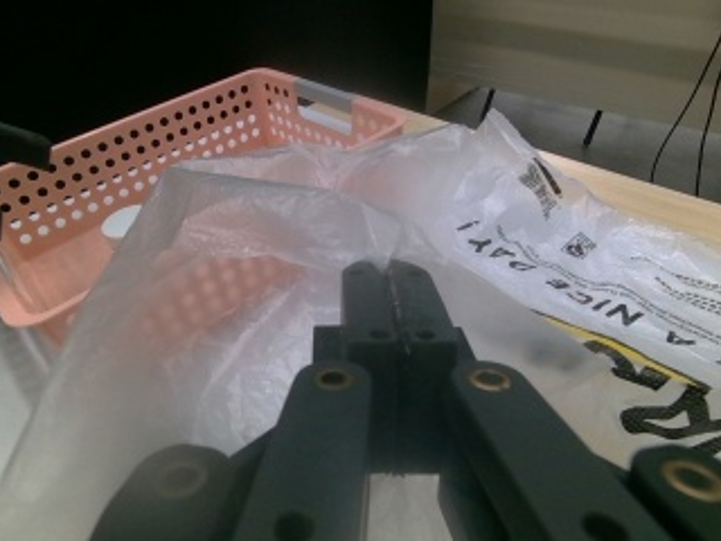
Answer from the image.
**Question:** distance from camera to the basket at (140, 145)? Answer in millimetres.
**Answer:** Maybe 440mm.

**Question:** How far apart are the spot at pixel (472, 375) and the basket at (140, 145) in real space, point to point? Answer in millimetres.
**Answer:** The distance is about 448mm.

**Question:** Is the spot at pixel (593, 34) nearer the camera than the spot at pixel (472, 375), or is it the reverse?
**Answer:** It's the spot at pixel (472, 375).

**Question:** How do the spot at pixel (620, 404) and the spot at pixel (5, 170) compare, which is closer to the camera?
**Answer:** Pretty sure it's the spot at pixel (620, 404).

**Question:** Camera-to-spot at pixel (602, 330) range? Answer in millimetres.
**Answer:** It's roughly 300mm from the lens.

**Question:** Can you tell how far the spot at pixel (627, 127) is from the camera? Answer in millimetres.
**Answer:** The spot at pixel (627, 127) sits about 1819mm away.

